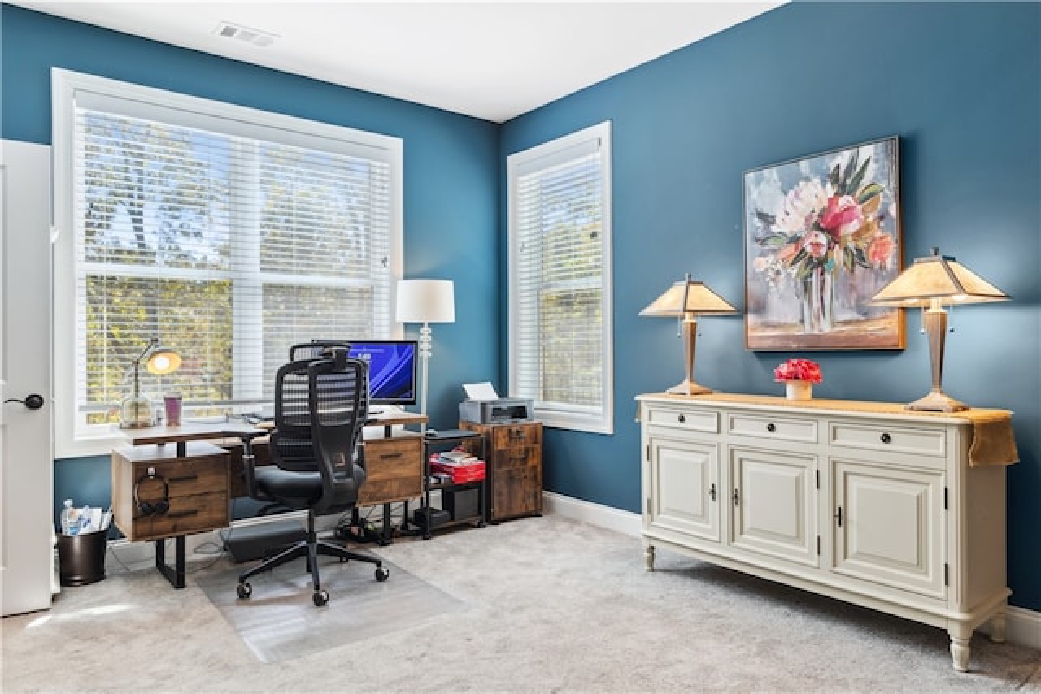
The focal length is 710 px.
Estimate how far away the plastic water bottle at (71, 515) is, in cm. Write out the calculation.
Opposite edges: (71, 499), (69, 535)
Real size ≈ 17.5 cm
Size in pixels = √((71 - 69)² + (535 - 499)²) = 36 px
Depth = focal length · real size / size in pixels = 710 · 17.5 / 36 = 345.1 cm
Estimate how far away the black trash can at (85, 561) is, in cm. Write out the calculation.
Opposite edges: (82, 534), (82, 585)
Real size ≈ 24.3 cm
Size in pixels = 585 - 534 = 51 px
Depth = focal length · real size / size in pixels = 710 · 24.3 / 51 = 338.3 cm
